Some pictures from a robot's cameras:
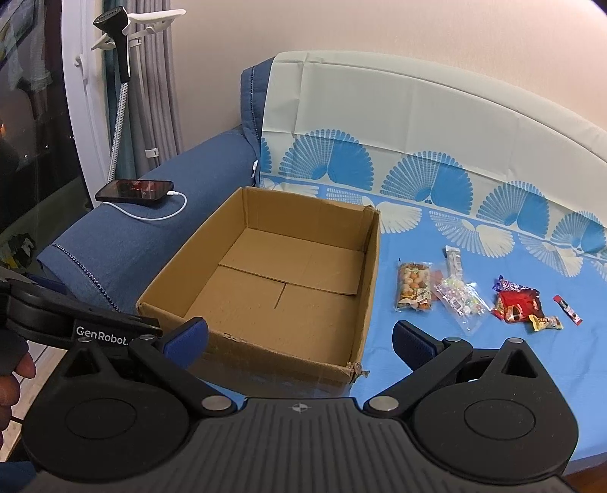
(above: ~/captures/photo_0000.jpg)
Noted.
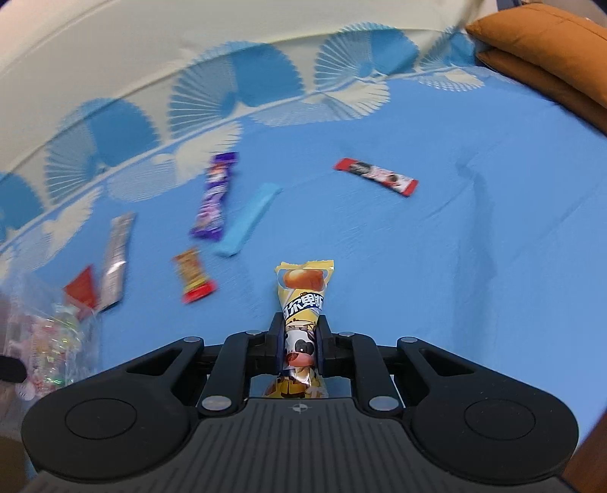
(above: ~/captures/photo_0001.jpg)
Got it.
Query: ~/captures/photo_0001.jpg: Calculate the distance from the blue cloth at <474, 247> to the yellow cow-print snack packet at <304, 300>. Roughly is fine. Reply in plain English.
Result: The vector from the blue cloth at <474, 247> to the yellow cow-print snack packet at <304, 300> has a length of 16 cm.
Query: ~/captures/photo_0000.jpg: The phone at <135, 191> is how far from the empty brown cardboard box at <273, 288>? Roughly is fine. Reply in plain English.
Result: The segment joining the empty brown cardboard box at <273, 288> and the phone at <135, 191> has a length of 32 cm.
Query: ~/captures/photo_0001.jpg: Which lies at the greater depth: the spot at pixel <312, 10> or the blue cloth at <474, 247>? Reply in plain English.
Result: Out of the spot at pixel <312, 10> and the blue cloth at <474, 247>, the one further from the camera is the spot at pixel <312, 10>.
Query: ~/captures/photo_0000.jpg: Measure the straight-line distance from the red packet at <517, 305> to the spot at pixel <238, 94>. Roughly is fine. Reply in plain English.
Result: Between the red packet at <517, 305> and the spot at pixel <238, 94>, the distance is 108 cm.
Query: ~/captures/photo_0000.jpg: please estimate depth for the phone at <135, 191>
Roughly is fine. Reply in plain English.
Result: The distance from the camera to the phone at <135, 191> is 45 cm.
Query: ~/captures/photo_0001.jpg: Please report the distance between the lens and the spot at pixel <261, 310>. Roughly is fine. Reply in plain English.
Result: The distance between the lens and the spot at pixel <261, 310> is 21 cm.
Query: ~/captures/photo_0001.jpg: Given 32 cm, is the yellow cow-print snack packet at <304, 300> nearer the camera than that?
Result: yes
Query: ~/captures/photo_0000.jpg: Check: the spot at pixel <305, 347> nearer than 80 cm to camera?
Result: yes
